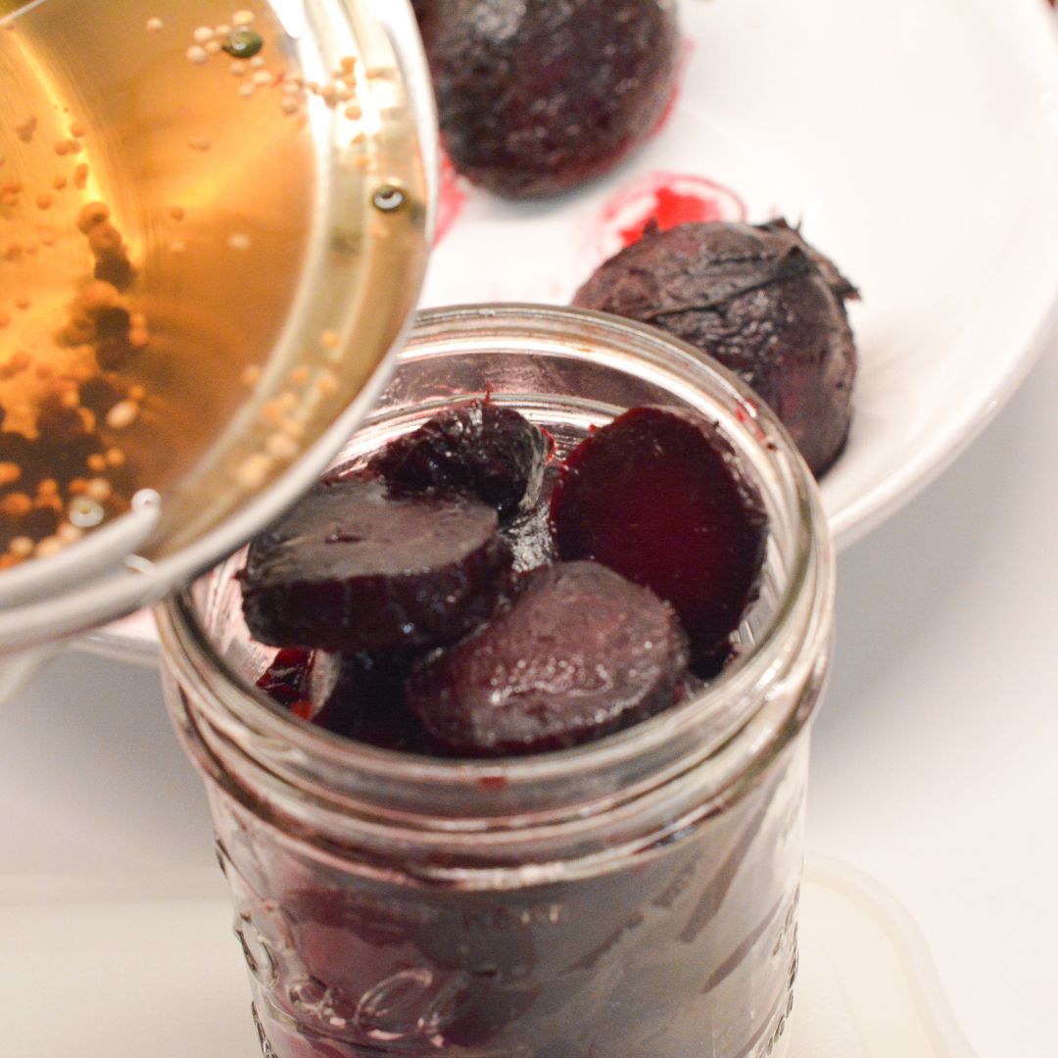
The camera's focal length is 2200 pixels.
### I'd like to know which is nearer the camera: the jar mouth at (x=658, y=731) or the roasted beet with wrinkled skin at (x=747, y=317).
the jar mouth

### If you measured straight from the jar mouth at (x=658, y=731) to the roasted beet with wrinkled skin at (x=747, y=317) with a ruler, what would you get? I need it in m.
~0.173m

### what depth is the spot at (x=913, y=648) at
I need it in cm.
~39.0cm

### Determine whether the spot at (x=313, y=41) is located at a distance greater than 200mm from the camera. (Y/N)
Y

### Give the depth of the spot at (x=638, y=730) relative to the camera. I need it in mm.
~241mm

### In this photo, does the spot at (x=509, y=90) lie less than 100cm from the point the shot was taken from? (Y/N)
Y

